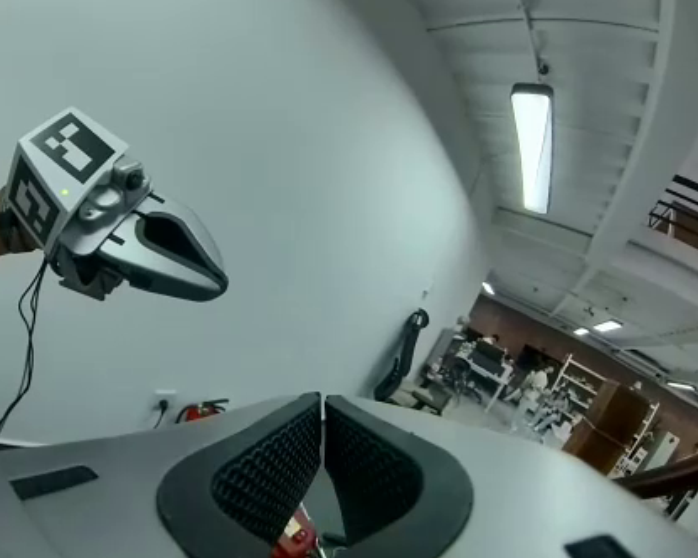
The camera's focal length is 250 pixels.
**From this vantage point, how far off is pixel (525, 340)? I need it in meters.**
Around 5.580 meters.

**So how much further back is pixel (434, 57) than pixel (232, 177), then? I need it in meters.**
Around 0.403 meters.

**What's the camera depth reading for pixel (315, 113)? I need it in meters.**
Around 0.836 meters.

